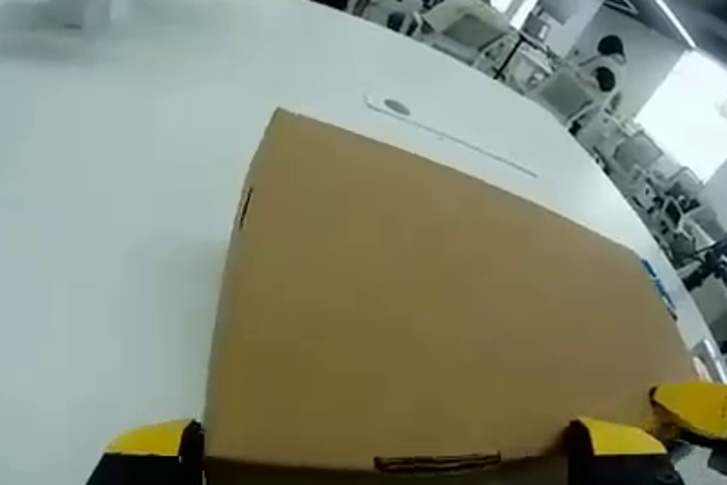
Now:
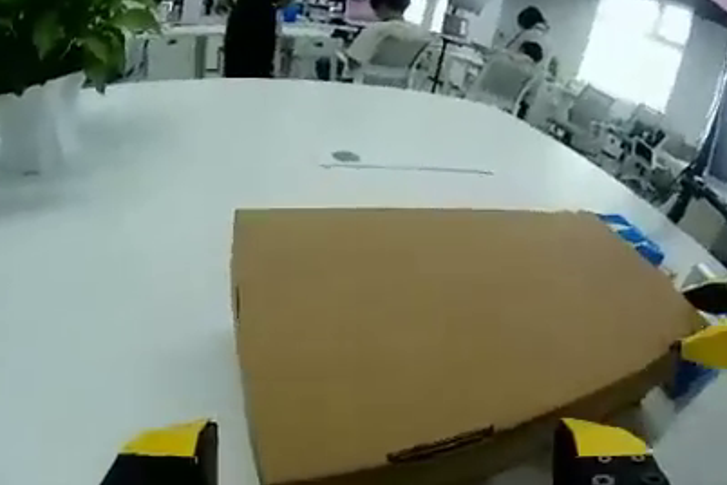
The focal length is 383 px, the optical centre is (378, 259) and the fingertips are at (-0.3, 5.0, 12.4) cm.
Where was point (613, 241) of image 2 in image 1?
[643, 281]
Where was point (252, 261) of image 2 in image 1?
[275, 166]
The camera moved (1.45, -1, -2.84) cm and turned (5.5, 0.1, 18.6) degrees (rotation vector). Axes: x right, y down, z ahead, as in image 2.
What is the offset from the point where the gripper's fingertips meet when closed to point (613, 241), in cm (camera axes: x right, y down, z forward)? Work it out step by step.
In image 1: (643, 281)
Lens distortion: too large to triangulate
Estimated depth ≈ 26.6 cm
Right of the camera ≈ 18.9 cm
Down from the camera ≈ -1.4 cm
From the fingertips = (right, down, depth) − fingertips = (18.9, -1.4, 26.6) − (-0.3, 5.0, 12.4) = (19.2, -6.4, 14.2) cm
Between the fingers? no
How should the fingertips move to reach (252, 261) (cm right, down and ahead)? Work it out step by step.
In image 1: (275, 166)
Lens distortion: too large to triangulate
Estimated depth ≈ 16.9 cm
Right of the camera ≈ -5.8 cm
Down from the camera ≈ 0.1 cm
From the fingertips = (right, down, depth) − fingertips = (-5.8, 0.1, 16.9) − (-0.3, 5.0, 12.4) = (-5.5, -4.9, 4.5) cm
Between the fingers? no
